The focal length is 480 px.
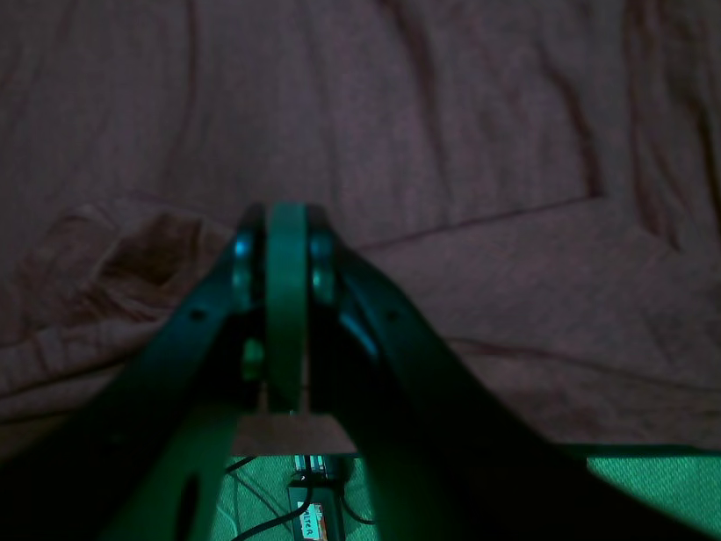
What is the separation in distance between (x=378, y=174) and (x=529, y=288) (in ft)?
0.242

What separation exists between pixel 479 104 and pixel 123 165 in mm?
165

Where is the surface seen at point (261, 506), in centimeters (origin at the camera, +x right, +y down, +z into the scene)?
(-21.2, 50.0, 99.2)

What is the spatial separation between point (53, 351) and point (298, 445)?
13.5cm

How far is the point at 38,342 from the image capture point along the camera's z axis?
9.06 inches

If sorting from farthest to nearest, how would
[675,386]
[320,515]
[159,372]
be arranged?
[320,515] > [675,386] > [159,372]

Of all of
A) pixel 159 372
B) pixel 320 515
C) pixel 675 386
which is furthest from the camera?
pixel 320 515

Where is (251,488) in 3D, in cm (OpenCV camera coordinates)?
(-23.3, 46.5, 99.5)

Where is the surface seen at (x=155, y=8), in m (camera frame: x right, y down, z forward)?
(-0.098, -0.125, 0.220)

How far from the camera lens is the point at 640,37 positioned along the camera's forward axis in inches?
7.38

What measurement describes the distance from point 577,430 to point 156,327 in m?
0.179

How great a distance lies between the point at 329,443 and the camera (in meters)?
0.212

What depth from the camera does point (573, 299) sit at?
0.187m

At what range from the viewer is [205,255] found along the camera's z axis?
21.6 cm

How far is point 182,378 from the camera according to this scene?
6.5 cm

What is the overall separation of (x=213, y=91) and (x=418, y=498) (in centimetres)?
20.2

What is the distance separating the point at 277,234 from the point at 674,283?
154mm

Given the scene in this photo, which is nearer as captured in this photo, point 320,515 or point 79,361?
point 79,361

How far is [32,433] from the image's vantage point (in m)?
0.232

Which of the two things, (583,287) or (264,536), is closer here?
(583,287)

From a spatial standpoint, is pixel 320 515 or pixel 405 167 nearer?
pixel 405 167

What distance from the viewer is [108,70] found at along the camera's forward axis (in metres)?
0.225

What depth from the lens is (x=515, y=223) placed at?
192 millimetres
